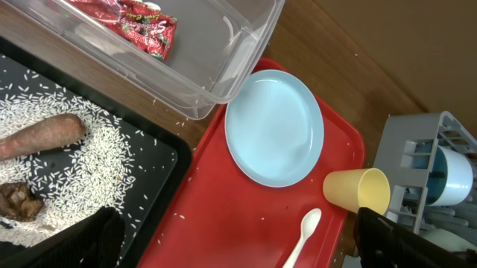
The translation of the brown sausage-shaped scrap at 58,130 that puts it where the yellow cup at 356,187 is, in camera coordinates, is 36.1 centimeters to the right, 8.2 centimeters down and 11.2 centimeters forward.
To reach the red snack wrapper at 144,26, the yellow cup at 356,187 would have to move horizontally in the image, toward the left.
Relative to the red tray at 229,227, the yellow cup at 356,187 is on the right in the image.
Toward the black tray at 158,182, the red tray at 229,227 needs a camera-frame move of 9.1 centimeters to the left, 7.3 centimeters up and 3.6 centimeters back.
